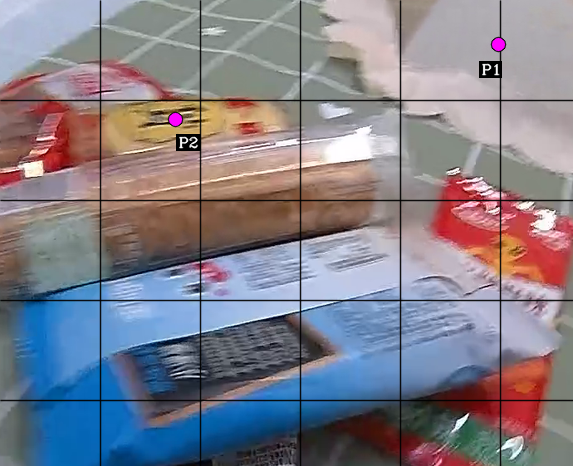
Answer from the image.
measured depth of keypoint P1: 31.9 centimeters
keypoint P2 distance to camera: 24.8 centimeters
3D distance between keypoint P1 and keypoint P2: 18.6 centimeters
